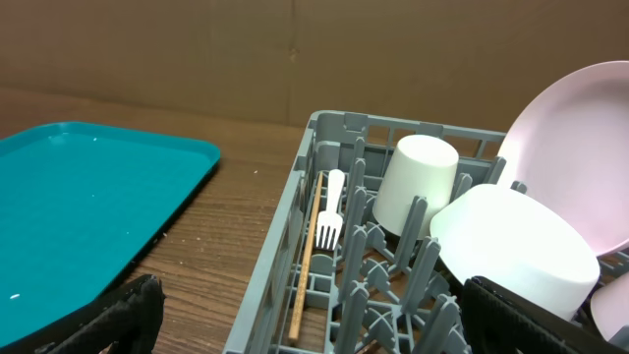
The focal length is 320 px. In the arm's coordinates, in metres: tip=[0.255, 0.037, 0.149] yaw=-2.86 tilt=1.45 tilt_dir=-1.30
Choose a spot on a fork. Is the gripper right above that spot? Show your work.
Fork: at (331, 221)
Spot straight below the gripper: below the picture
Error right in the picture ≈ 0.030 m
Error up in the picture ≈ 0.187 m
Picture right, in the arm's axes = (cos(yaw), sin(yaw)) = (cos(-2.86), sin(-2.86)) = (-0.961, -0.278)
Picture up, in the arm's axes = (-sin(yaw), cos(yaw)) = (0.278, -0.961)
Move = error right × picture right + error up × picture up = 0.030 × (-0.961, -0.278) + 0.187 × (0.278, -0.961) = (0.023, -0.188) m
New position = tip + move = (0.255, 0.037) + (0.023, -0.188) = (0.278, -0.151) m
Distance to move = √(0.023² + (-0.188)²) = 0.189 m
Lined up (within 0.02 m)? 0.189 ≥ 0.02, so no
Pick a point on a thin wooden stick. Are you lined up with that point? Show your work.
Thin wooden stick: at (307, 260)
Spot straight below the gripper: below the picture
Error right in the picture ≈ 0.007 m
Error up in the picture ≈ 0.147 m
Picture right, in the arm's axes = (cos(yaw), sin(yaw)) = (cos(-2.86), sin(-2.86)) = (-0.961, -0.278)
Picture up, in the arm's axes = (-sin(yaw), cos(yaw)) = (0.278, -0.961)
Move = error right × picture right + error up × picture up = 0.007 × (-0.961, -0.278) + 0.147 × (0.278, -0.961) = (0.034, -0.143) m
New position = tip + move = (0.255, 0.037) + (0.034, -0.143) = (0.289, -0.106) m
Distance to move = √(0.034² + (-0.143)²) = 0.147 m
Lined up (within 0.02 m)? 0.147 ≥ 0.02, so no
